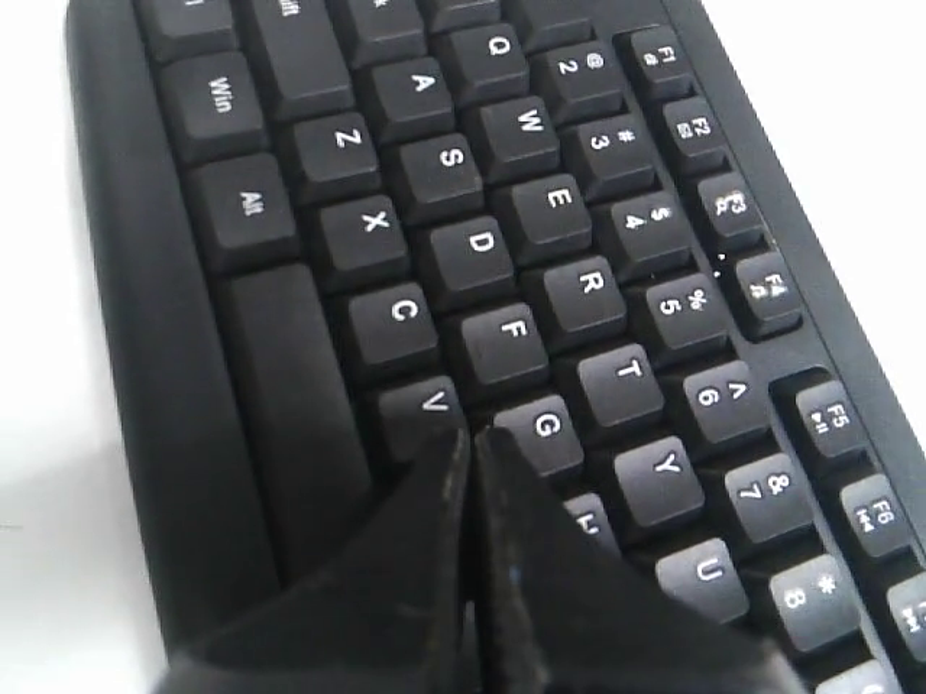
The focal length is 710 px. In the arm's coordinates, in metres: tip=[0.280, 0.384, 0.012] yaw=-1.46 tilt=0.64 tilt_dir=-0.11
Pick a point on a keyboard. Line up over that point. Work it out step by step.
Keyboard: at (391, 223)
Going straight down, the gripper lands at: (464, 518)
Offset right in the image ≈ -0.015 m
Offset up in the image ≈ 0.056 m
Image right, in the arm's axes = (cos(yaw), sin(yaw)) = (cos(-1.46), sin(-1.46)) = (0.111, -0.994)
Image up, in the arm's axes = (-sin(yaw), cos(yaw)) = (0.994, 0.111)
Move = offset right · image right + offset up · image up = -0.015 · (0.111, -0.994) + 0.056 · (0.994, 0.111) = (0.054, 0.021) m
New position = tip + move = (0.280, 0.384) + (0.054, 0.021) = (0.334, 0.405) m
Distance to move = √(0.054² + 0.021²) = 0.058 m
Lined up to begin with (within 0.02 m)? 0.058 ≥ 0.02, so no
